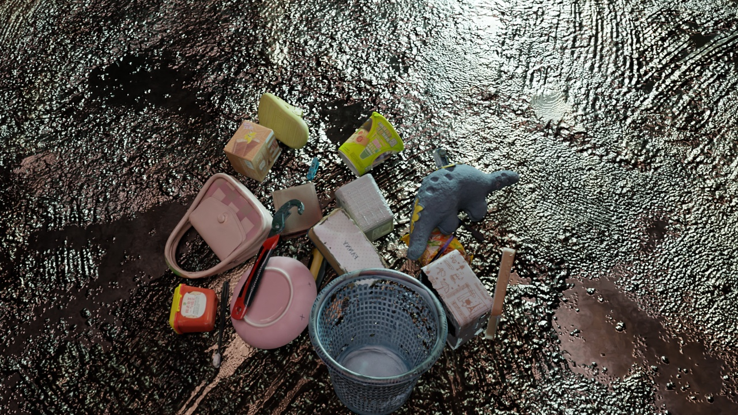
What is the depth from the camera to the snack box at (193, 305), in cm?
106.4
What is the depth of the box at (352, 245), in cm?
107.4
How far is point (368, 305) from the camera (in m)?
1.047
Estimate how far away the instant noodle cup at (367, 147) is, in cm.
120.6
